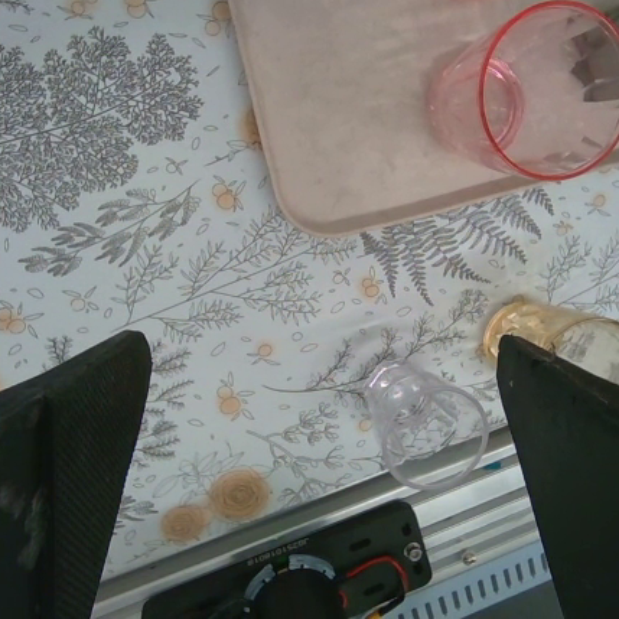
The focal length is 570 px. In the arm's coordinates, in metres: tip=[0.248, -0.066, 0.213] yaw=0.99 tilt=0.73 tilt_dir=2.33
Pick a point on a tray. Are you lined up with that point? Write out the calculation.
Tray: at (345, 31)
Going straight down, the gripper lands at: (258, 250)
Gap right in the image ≈ 0.052 m
Gap up in the image ≈ 0.130 m
Image right, in the arm's axes = (cos(yaw), sin(yaw)) = (cos(0.99), sin(0.99)) = (0.549, 0.836)
Image up, in the arm's axes = (-sin(yaw), cos(yaw)) = (-0.836, 0.549)
Move = gap right × image right + gap up × image up = 0.052 × (0.549, 0.836) + 0.130 × (-0.836, 0.549) = (-0.080, 0.115) m
Goal = tip + move = (0.248, -0.066) + (-0.080, 0.115) = (0.168, 0.049) m
Distance to move = √((-0.080)² + 0.115²) = 0.140 m
Lined up (within 0.02 m)? 0.140 ≥ 0.02, so no
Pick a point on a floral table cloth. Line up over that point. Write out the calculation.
Floral table cloth: at (67, 189)
Going straight down, the gripper lands at: (258, 250)
Gap right in the image ≈ -0.110 m
Gap up in the image ≈ 0.038 m
Image right, in the arm's axes = (cos(yaw), sin(yaw)) = (cos(0.99), sin(0.99)) = (0.549, 0.836)
Image up, in the arm's axes = (-sin(yaw), cos(yaw)) = (-0.836, 0.549)
Move = gap right × image right + gap up × image up = -0.110 × (0.549, 0.836) + 0.038 × (-0.836, 0.549) = (-0.092, -0.071) m
Goal = tip + move = (0.248, -0.066) + (-0.092, -0.071) = (0.156, -0.137) m
Distance to move = √((-0.092)² + (-0.071)²) = 0.116 m
Lined up already (within 0.02 m)? 0.116 ≥ 0.02, so no
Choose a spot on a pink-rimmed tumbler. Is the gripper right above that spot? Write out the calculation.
Pink-rimmed tumbler: at (531, 103)
Going straight down, the gripper lands at: (258, 250)
Gap right in the image ≈ 0.171 m
Gap up in the image ≈ 0.091 m
Image right, in the arm's axes = (cos(yaw), sin(yaw)) = (cos(0.99), sin(0.99)) = (0.549, 0.836)
Image up, in the arm's axes = (-sin(yaw), cos(yaw)) = (-0.836, 0.549)
Move = gap right × image right + gap up × image up = 0.171 × (0.549, 0.836) + 0.091 × (-0.836, 0.549) = (0.018, 0.193) m
Goal = tip + move = (0.248, -0.066) + (0.018, 0.193) = (0.266, 0.127) m
Distance to move = √(0.018² + 0.193²) = 0.194 m
Lined up (within 0.02 m)? 0.194 ≥ 0.02, so no
